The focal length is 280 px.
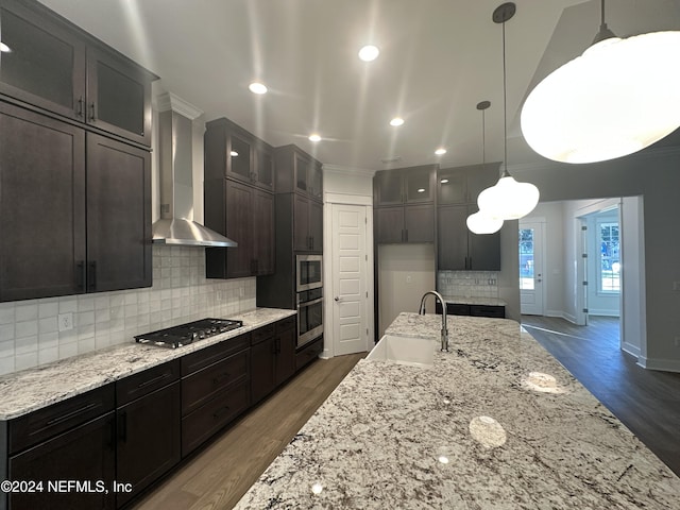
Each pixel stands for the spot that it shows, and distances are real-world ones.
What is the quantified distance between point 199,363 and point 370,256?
2.96 meters

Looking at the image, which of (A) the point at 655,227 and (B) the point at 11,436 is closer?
(B) the point at 11,436

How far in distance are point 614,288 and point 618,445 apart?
8286 millimetres

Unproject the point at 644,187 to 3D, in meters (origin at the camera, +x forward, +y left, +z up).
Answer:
(3.84, -4.13, 0.91)

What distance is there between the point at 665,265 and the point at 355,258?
416 centimetres

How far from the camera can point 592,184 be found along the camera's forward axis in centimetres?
403

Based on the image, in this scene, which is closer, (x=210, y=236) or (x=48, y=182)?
(x=48, y=182)

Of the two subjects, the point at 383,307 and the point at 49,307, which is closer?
the point at 49,307

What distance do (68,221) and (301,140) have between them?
7.68 feet

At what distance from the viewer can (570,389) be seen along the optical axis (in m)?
1.24

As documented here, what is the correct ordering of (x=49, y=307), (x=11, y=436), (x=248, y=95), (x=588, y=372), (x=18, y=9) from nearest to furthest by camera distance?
1. (x=11, y=436)
2. (x=18, y=9)
3. (x=49, y=307)
4. (x=248, y=95)
5. (x=588, y=372)

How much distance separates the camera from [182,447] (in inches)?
78.2

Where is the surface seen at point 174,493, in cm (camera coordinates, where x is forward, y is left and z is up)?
(181, 105, -152)

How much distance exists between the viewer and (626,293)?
4387 millimetres

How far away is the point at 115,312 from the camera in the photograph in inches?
82.7

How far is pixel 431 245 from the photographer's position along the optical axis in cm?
468

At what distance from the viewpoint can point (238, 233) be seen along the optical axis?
292 centimetres

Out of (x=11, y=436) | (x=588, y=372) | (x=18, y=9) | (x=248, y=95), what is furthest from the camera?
(x=588, y=372)

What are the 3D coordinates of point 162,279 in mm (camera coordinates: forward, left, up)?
(2443, 1535, -215)

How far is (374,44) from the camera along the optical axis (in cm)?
178

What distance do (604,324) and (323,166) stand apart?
269 inches

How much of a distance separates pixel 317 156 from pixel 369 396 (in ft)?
11.0

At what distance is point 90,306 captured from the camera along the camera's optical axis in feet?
6.42
